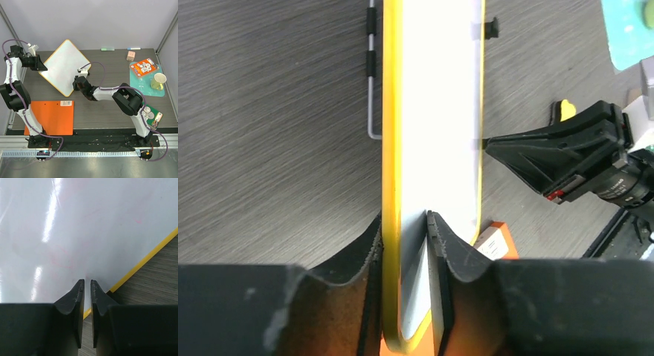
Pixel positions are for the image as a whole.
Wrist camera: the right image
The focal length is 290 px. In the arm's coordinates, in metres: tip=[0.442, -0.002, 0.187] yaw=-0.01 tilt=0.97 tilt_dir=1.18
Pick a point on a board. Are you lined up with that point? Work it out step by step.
Board: at (435, 110)
Where the gripper would land, going straight down: (331, 197)
Offset right in the image ≈ 0.018 m
Offset up in the image ≈ 0.056 m
Image right, in the arm's axes = (cos(yaw), sin(yaw)) = (cos(-0.01), sin(-0.01)) = (1.000, -0.010)
Image up, in the arm's axes = (-sin(yaw), cos(yaw)) = (0.010, 1.000)
Move = offset right × image right + offset up × image up = 0.018 × (1.000, -0.010) + 0.056 × (0.010, 1.000) = (0.019, 0.056) m
Target = tip + move = (0.442, -0.002) + (0.019, 0.056) = (0.461, 0.054) m
Length of the move = √(0.019² + 0.056²) = 0.059 m
Lined up (within 0.02 m)? 0.059 ≥ 0.02, so no
